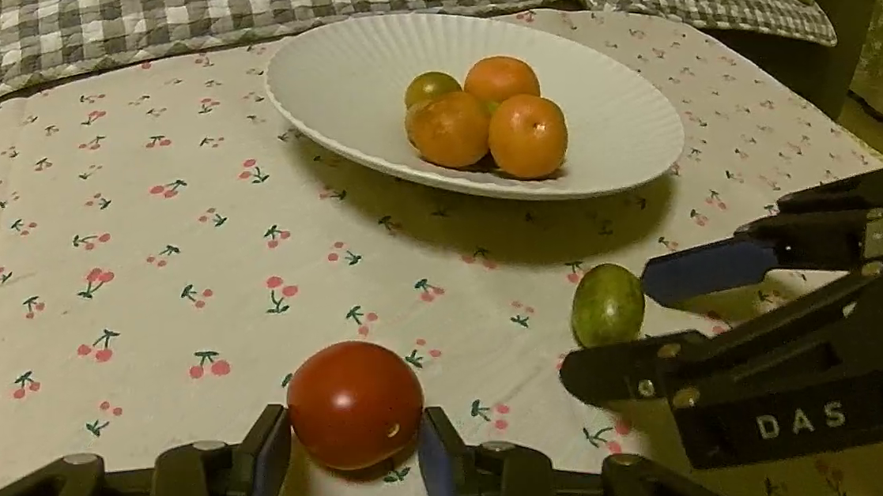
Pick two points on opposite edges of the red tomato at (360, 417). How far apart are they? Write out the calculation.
True size ≈ 3.5 cm
Edges: (333, 345), (379, 468)
Size in the image = √((379 − 333)² + (468 − 345)²) = 131 px
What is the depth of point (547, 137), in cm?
22.5
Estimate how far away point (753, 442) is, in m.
0.102
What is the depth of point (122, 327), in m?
0.204
